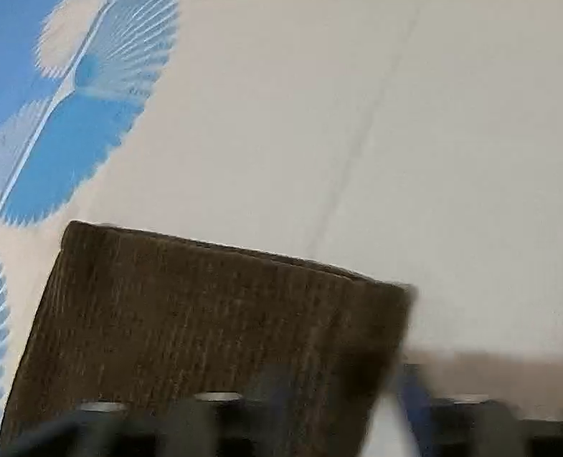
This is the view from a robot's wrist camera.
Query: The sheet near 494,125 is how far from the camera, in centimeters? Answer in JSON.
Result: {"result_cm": 20}
